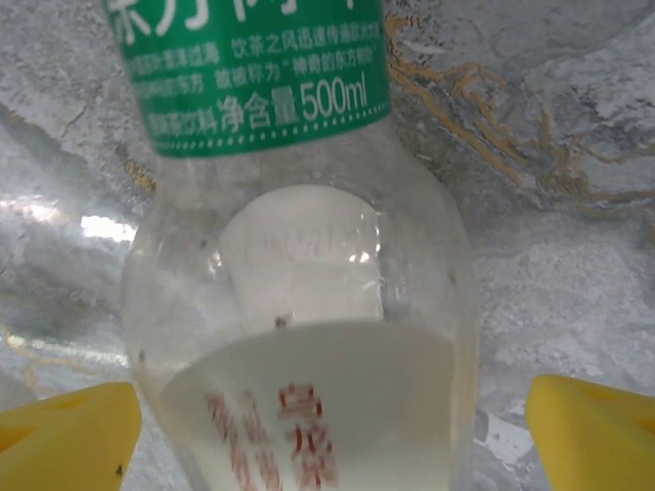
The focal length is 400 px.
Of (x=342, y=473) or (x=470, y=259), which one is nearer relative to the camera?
(x=342, y=473)

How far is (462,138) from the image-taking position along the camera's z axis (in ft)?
0.34

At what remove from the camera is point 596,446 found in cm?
7.2

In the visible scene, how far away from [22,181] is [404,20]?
100mm

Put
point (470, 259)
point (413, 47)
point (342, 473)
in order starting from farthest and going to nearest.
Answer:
1. point (470, 259)
2. point (413, 47)
3. point (342, 473)

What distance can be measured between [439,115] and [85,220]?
96 millimetres

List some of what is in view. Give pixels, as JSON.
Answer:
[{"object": "clear bottle", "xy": [297, 205]}]

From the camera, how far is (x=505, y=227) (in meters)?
0.12

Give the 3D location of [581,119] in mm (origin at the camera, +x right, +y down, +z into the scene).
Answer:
(66, -33, 103)

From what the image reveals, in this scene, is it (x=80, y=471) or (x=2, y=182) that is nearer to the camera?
(x=80, y=471)

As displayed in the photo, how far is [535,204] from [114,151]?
114 mm

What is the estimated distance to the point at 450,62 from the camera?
94 mm

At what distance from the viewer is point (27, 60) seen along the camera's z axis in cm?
8.7

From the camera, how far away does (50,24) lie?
0.274 ft

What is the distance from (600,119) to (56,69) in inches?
5.21

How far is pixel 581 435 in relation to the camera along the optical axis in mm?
76

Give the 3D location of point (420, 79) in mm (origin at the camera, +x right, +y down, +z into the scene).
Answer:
(22, -40, 95)

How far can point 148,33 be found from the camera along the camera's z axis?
0.05m
